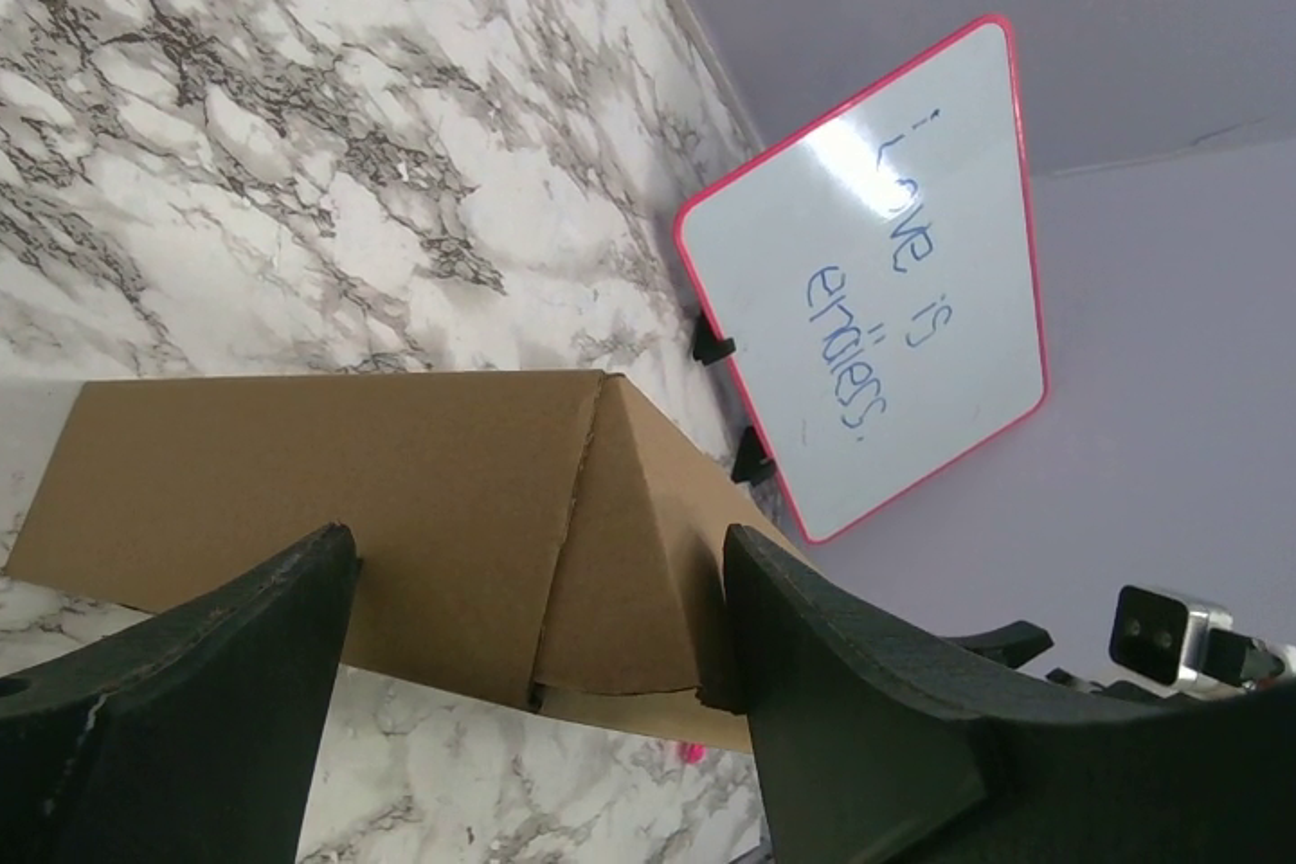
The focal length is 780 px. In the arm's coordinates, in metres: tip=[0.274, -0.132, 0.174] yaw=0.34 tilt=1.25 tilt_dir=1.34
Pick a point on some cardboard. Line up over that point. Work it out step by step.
Cardboard: pixel (535, 508)
Going straight down, the gripper lands at: (534, 539)
Offset right in the image ≈ -0.011 m
Offset up in the image ≈ 0.007 m
Image right, in the arm's axes = (cos(yaw), sin(yaw)) = (cos(0.34), sin(0.34)) = (0.943, 0.333)
Image up, in the arm's axes = (-sin(yaw), cos(yaw)) = (-0.333, 0.943)
Move = offset right * image right + offset up * image up = -0.011 * (0.943, 0.333) + 0.007 * (-0.333, 0.943) = (-0.013, 0.003) m
Target = tip + move = (0.274, -0.132) + (-0.013, 0.003) = (0.261, -0.129) m
Length of the move = sqrt((-0.013)^2 + 0.003^2) = 0.013 m
Lined up before moving (within 0.02 m)? 0.013 < 0.02, so yes
